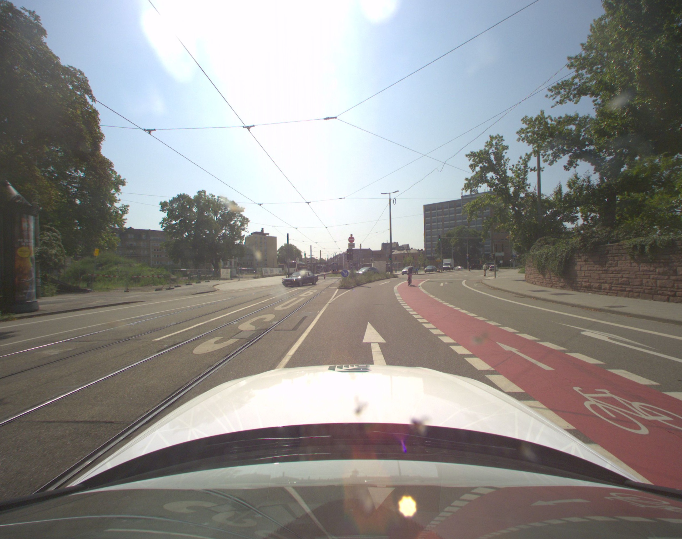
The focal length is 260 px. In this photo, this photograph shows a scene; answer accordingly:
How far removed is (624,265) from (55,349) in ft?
62.5

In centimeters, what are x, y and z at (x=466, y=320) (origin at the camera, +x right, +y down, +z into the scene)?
(341, 147, 722)

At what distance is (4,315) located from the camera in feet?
30.2

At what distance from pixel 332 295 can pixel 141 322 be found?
8.62 m

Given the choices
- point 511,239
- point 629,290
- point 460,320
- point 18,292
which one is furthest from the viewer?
point 511,239

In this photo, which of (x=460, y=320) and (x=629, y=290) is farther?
(x=629, y=290)

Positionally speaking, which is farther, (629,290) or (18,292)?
(629,290)

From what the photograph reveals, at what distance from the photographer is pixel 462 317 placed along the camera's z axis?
7.61 m

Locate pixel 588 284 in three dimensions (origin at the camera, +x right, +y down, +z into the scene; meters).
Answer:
(12.58, 0.83, 13.21)

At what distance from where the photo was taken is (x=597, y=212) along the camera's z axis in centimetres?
2411

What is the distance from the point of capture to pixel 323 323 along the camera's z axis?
698 cm

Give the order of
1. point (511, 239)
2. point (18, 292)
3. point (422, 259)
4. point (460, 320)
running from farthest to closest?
point (422, 259) → point (511, 239) → point (18, 292) → point (460, 320)

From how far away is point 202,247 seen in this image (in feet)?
192

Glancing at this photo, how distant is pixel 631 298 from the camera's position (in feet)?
35.2

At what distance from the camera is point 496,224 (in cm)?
2830

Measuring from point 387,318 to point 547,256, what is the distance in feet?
50.4

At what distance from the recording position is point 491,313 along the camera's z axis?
27.8ft

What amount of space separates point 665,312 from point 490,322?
5.91m

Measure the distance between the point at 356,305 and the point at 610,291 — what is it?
39.6ft

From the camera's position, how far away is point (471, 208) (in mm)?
29422

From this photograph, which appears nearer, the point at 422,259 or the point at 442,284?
the point at 442,284

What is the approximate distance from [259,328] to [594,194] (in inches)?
1206

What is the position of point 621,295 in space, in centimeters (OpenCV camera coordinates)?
(1235, 121, 1141)
